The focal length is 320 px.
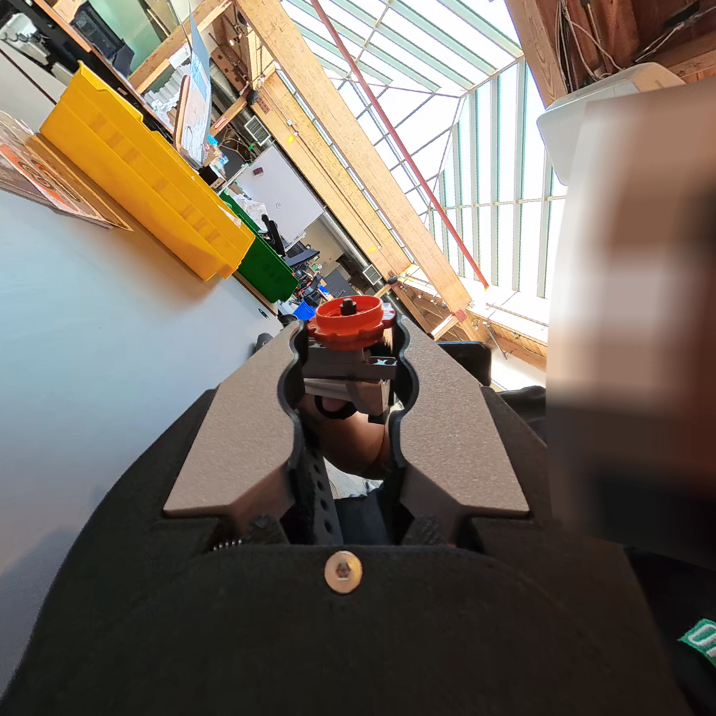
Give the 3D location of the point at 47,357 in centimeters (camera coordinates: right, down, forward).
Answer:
(-17.2, 0.0, 17.4)

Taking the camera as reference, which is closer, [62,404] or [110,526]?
[110,526]

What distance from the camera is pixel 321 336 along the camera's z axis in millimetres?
134

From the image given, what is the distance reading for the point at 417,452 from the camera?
0.075 m

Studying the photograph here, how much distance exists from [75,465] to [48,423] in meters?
0.025

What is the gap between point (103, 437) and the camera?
169 mm

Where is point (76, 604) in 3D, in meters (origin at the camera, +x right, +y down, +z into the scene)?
(-0.044, 0.039, 0.051)

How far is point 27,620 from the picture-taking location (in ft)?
0.334

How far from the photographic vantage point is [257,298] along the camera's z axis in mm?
822

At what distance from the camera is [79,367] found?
188 mm

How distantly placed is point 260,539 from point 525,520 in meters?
0.050

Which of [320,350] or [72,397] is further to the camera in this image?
[72,397]

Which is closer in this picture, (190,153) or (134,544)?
(134,544)

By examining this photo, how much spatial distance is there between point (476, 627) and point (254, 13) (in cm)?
734.6

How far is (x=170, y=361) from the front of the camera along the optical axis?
27.2 cm

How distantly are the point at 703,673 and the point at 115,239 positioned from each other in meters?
0.586

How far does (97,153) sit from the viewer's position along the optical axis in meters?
0.419

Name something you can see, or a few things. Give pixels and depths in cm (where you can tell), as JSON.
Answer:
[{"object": "bright skylight", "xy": [446, 64]}, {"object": "white table", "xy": [75, 339], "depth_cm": 20.1}, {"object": "green bin", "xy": [267, 269], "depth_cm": 88.2}, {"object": "yellow bin", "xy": [145, 171], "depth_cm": 43.7}, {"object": "small grey brick assembly", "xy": [349, 374], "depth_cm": 15.1}, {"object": "orange toothed wheel", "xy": [346, 322], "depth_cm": 13.2}]
